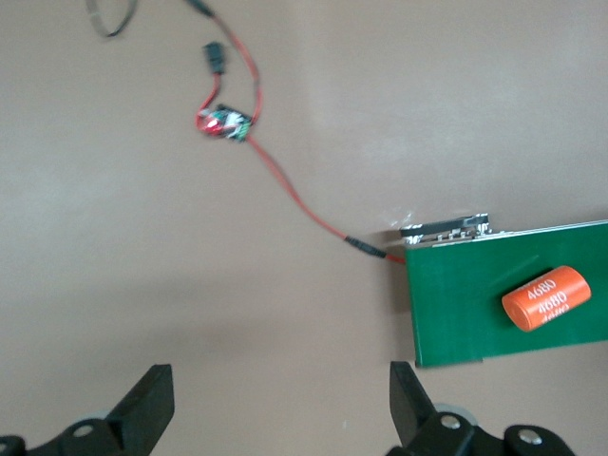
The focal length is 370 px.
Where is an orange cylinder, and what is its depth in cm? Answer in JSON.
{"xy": [545, 298], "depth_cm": 41.7}
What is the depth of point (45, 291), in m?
0.495
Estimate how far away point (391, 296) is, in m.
0.514
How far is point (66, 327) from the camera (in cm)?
50.0
